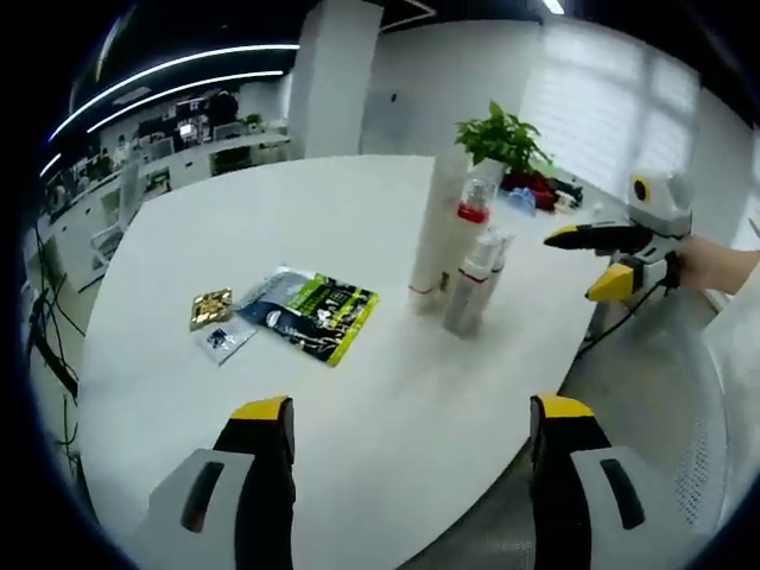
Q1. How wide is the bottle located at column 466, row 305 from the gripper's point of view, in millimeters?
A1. 32 millimeters

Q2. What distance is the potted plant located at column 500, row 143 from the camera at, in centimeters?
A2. 77.3 centimeters

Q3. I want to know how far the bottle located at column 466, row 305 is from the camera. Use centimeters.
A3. 26.1 centimeters

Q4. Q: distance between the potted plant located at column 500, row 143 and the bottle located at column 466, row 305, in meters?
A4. 0.822 meters

